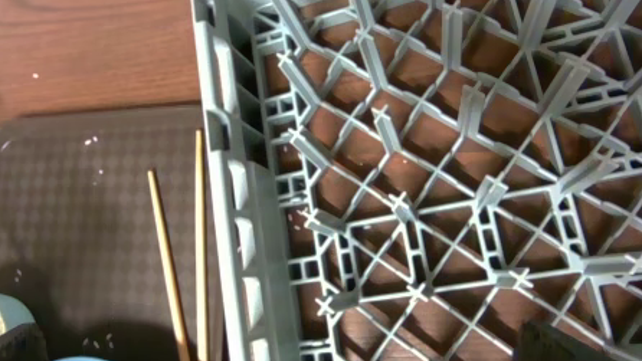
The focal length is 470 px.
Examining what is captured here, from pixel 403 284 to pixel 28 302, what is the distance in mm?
353

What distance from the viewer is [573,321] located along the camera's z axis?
304 mm

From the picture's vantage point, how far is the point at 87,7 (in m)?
0.479

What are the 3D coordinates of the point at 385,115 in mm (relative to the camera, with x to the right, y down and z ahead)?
(38, -39, 286)

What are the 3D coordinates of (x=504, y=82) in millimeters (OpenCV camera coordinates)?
(127, -68, 337)

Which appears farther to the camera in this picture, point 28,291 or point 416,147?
point 28,291

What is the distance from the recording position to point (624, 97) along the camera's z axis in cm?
32.1

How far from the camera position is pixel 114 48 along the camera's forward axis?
0.459 metres

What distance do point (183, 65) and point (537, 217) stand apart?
0.324m

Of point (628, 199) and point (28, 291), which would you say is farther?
point (28, 291)

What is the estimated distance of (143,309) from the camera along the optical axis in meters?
0.391

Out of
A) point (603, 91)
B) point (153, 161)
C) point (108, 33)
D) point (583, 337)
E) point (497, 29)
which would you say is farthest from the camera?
point (108, 33)

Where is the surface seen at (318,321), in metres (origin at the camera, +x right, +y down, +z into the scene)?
(-0.002, 0.106, 0.350)

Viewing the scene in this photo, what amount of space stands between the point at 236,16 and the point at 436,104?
17.4 cm

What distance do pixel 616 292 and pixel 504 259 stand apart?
0.222ft

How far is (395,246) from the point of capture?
343 millimetres

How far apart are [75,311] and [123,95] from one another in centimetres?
20.9

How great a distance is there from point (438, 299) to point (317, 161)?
12.8cm

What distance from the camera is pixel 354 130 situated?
371 millimetres

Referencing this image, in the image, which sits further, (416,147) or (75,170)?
(75,170)

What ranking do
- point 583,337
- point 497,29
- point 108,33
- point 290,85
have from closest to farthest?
point 583,337, point 497,29, point 290,85, point 108,33

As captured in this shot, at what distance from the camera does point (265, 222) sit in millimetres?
338

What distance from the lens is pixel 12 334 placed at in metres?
0.079
